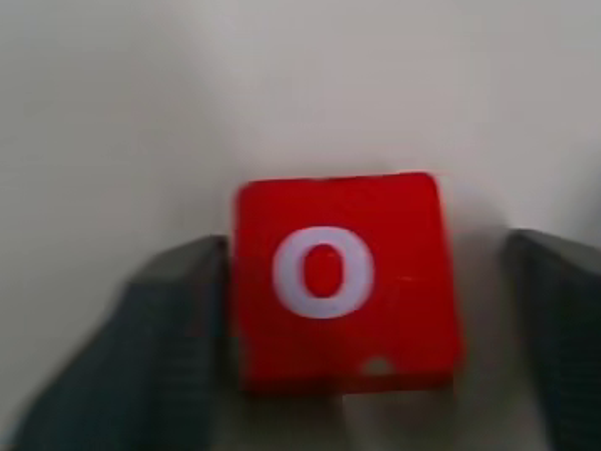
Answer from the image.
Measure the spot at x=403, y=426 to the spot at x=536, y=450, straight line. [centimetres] Approximately 2.0 cm.
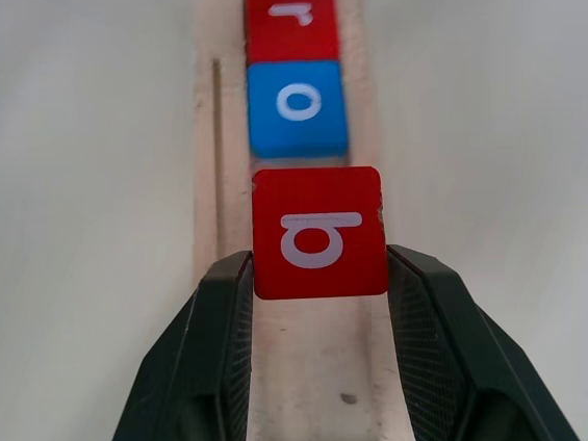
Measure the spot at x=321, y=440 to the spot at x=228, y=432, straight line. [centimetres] Approximately 6.6 cm.
